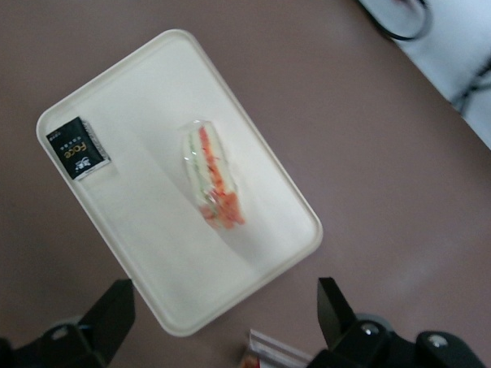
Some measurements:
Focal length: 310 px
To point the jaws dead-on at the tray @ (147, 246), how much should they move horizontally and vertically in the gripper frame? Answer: 13.6 centimetres left, 8.8 centimetres down
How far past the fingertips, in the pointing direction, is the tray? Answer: 28.2 centimetres
